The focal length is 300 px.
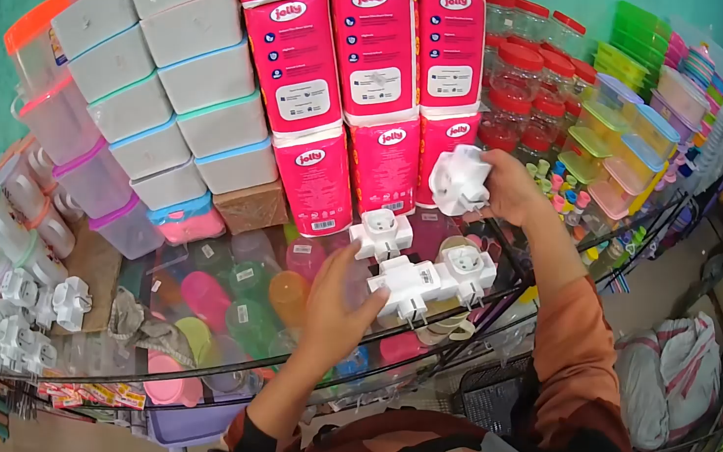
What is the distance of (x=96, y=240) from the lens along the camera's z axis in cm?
43.8

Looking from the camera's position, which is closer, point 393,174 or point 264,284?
point 393,174

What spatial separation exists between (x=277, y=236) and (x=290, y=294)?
0.457ft

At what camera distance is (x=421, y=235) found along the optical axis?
21.74 inches

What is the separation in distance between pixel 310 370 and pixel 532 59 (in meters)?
0.58

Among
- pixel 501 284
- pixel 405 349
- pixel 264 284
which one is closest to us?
pixel 501 284

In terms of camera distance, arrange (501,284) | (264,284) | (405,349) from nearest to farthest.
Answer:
1. (501,284)
2. (264,284)
3. (405,349)

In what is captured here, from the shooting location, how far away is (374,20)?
0.891 feet

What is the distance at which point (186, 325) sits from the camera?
49.5 cm

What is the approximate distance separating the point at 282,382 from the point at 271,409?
3.5 centimetres

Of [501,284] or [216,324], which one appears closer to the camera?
[501,284]

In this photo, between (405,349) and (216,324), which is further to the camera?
(405,349)

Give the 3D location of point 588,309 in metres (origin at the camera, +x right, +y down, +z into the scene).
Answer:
(0.257, 0.090, 0.258)

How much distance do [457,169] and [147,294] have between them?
502 mm

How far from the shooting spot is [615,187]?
1.547ft

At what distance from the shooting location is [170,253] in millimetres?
493

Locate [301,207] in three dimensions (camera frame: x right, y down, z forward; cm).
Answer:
(-8.7, -2.8, 43.3)

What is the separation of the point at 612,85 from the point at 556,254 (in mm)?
375

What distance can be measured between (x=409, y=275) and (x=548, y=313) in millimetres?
184

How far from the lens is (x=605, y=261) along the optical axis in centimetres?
75.0

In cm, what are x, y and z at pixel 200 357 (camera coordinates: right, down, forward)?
(-28.2, 23.0, 44.0)

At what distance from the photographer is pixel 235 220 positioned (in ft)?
1.50

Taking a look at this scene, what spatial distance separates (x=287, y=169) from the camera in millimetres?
382
